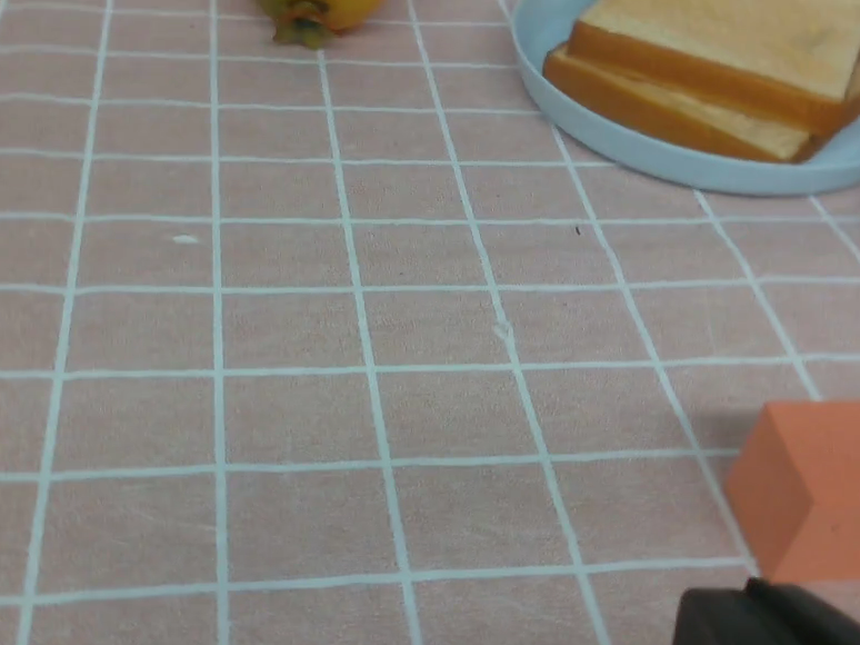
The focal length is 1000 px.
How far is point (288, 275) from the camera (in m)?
0.346
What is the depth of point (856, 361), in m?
0.340
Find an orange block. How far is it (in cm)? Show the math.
Position in the image: (832, 495)
Edges: (832, 402), (832, 578)
Apparent span = 578 - 402 = 176 px
Real span ≈ 4.7 cm
Depth = focal length · real span / apparent span = 1000 · 4.7 / 176 = 26.7 cm
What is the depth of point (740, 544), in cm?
28.2
